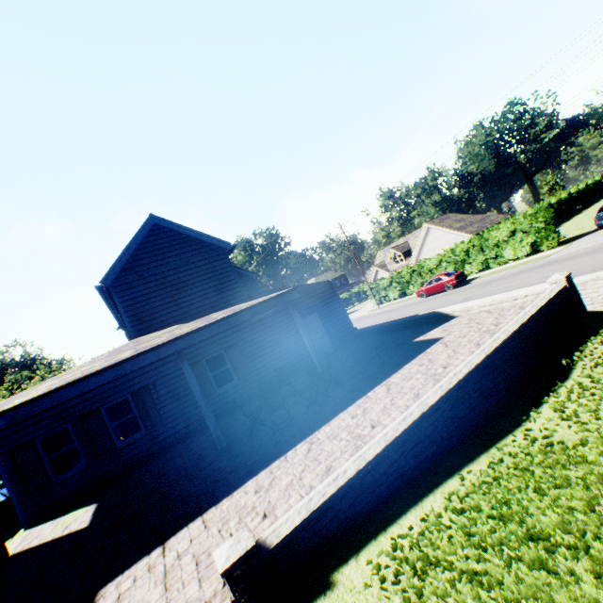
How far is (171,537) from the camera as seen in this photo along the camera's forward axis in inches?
212

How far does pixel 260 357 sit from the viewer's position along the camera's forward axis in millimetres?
14422

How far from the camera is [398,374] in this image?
812cm

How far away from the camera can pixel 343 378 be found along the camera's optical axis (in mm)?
10133

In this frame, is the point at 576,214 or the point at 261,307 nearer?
the point at 261,307

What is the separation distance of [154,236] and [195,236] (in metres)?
1.79

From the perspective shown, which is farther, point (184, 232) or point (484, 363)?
point (184, 232)

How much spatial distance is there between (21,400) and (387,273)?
49263 millimetres

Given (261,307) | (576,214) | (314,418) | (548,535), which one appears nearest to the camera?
(548,535)

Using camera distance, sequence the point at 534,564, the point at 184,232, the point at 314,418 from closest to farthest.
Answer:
the point at 534,564, the point at 314,418, the point at 184,232

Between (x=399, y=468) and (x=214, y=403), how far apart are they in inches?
398

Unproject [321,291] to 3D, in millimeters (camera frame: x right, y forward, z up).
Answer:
(1125, 16750, 550)

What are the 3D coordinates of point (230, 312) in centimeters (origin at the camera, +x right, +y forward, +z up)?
(-225, 955, -34)

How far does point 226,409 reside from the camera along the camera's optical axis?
43.4 feet

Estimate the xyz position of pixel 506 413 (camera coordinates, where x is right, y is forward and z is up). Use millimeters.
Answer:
(3914, 5758, -2132)

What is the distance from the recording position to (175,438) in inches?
479

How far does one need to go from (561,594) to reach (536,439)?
8.62ft

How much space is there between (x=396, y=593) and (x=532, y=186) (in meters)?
101

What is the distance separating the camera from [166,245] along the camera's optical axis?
1370 centimetres

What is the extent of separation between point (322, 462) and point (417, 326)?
27.8ft

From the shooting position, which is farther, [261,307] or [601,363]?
[261,307]

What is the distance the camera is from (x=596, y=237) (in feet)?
66.8

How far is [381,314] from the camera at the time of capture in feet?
108
